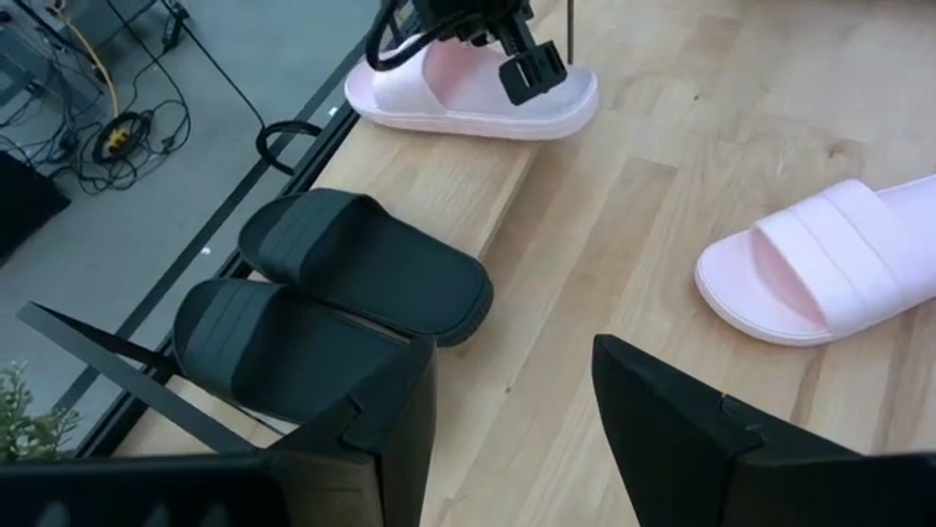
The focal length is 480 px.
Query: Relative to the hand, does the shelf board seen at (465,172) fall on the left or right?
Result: left
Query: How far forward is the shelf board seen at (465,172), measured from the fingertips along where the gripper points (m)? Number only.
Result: 0.348
